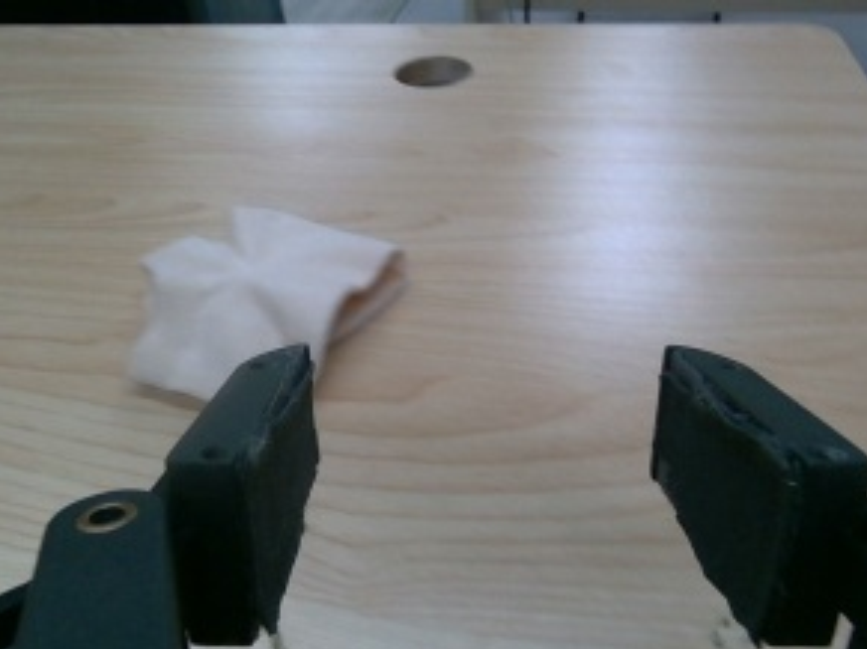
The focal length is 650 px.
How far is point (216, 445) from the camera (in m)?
0.072
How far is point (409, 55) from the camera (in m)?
0.426
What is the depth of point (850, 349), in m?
0.220
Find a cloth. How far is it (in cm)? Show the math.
Pixel: (284, 287)
Edge pixels: (149, 293), (367, 320)
Span in the image = √((367 - 149)² + (320 - 293)²) = 220 px
Physical span ≈ 7.9 cm
Distance = focal length · physical span / span in the image = 650 · 7.9 / 220 = 23.3 cm
